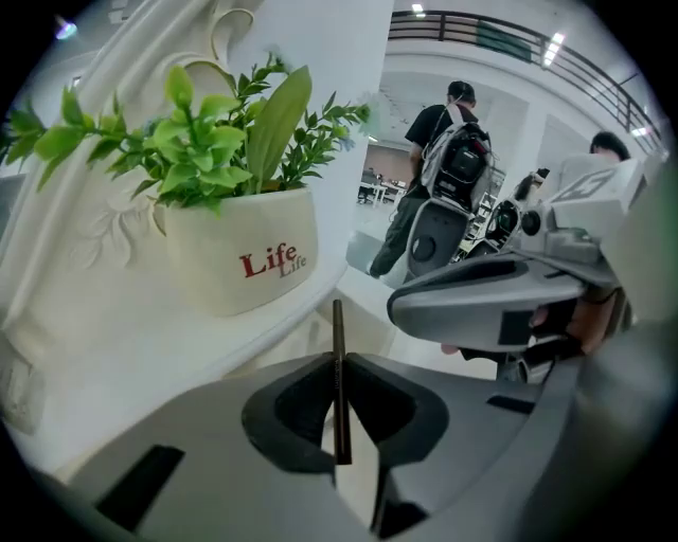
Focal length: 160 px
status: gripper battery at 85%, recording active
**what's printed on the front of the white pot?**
the word "life", twice, in red and grey

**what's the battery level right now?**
85%

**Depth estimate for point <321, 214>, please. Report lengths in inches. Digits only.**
14.0

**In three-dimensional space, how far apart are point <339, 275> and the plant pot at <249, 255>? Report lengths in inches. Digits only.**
4.0

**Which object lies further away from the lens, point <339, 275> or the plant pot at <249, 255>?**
point <339, 275>

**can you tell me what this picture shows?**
a fisheye view of a gripper holding a thin dark stick near a white pot of green leaves on a white ledge, with people wearing backpack-like gear and another gripper device in the background.

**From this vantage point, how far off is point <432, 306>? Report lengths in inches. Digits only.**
2.8

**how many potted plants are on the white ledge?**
just one

